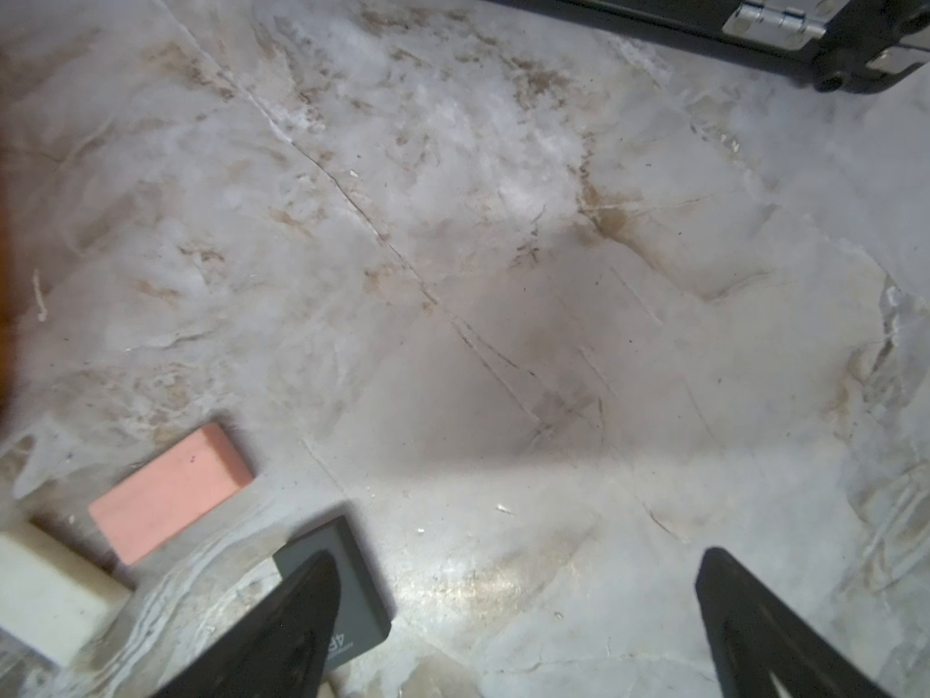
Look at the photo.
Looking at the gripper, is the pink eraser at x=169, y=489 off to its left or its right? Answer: Left.
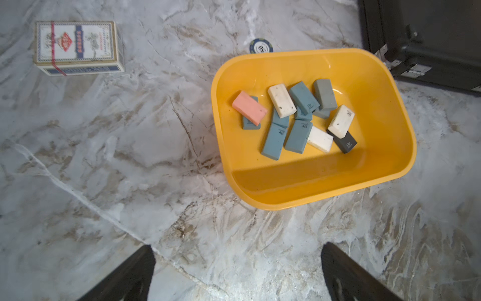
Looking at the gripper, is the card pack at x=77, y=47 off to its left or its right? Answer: Left.
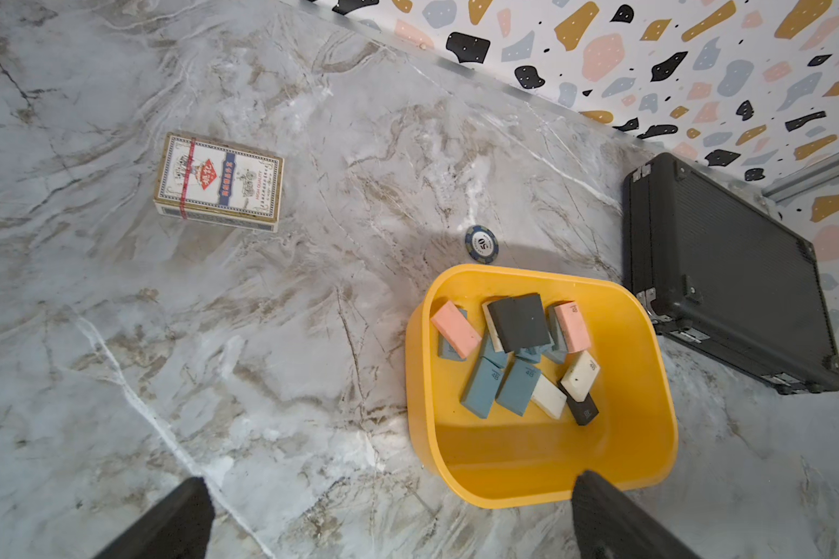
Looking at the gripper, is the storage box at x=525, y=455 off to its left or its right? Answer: Right.
